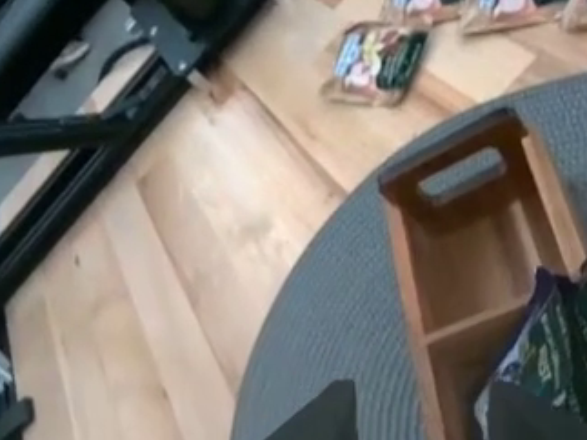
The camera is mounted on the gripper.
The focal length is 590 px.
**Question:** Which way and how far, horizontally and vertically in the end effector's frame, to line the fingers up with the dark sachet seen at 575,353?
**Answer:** 5.7 cm to the right; 2.8 cm down

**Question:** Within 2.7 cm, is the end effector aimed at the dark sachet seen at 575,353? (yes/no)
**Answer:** no

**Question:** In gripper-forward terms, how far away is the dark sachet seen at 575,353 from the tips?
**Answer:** 8.2 cm

